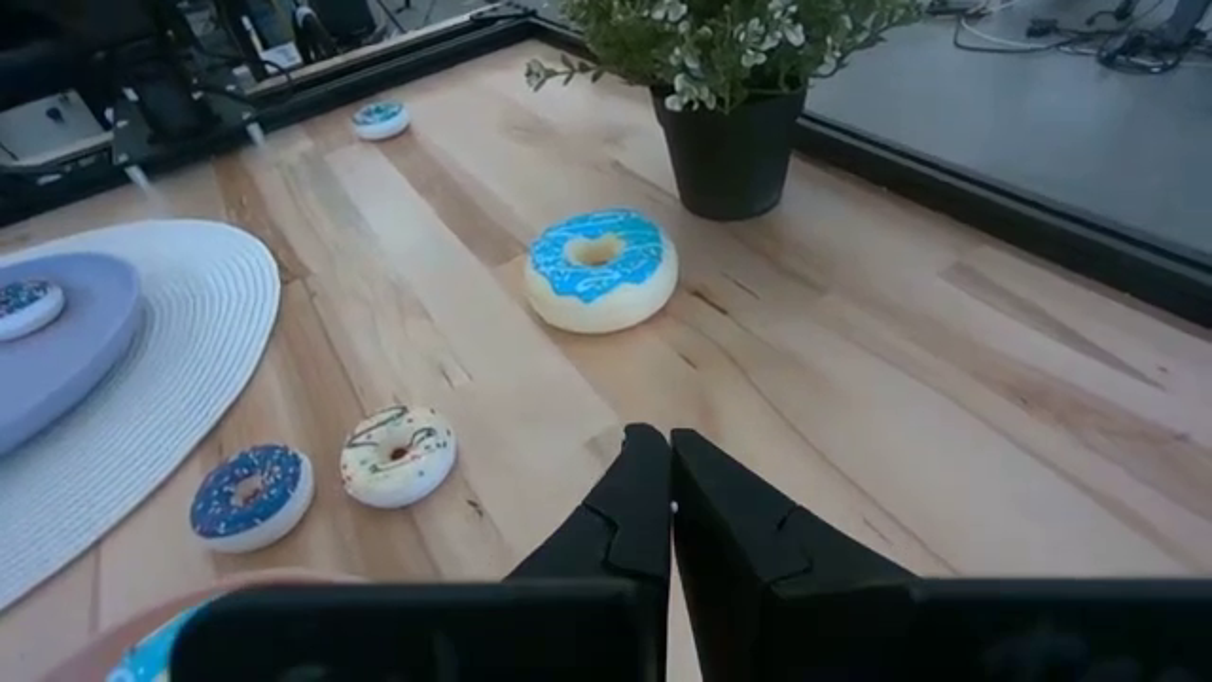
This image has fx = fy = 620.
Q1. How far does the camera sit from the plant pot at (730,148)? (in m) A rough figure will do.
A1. Its depth is about 0.33 m.

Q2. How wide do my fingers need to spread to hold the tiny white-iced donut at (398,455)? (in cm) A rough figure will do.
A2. The tiny white-iced donut at (398,455): about 5 cm.

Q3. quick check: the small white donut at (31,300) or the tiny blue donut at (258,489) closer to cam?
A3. Looks like the tiny blue donut.

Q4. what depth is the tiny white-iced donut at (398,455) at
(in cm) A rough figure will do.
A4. Its depth is about 26 cm.

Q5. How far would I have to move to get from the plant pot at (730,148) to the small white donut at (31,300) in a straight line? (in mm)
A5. The distance is about 434 mm.

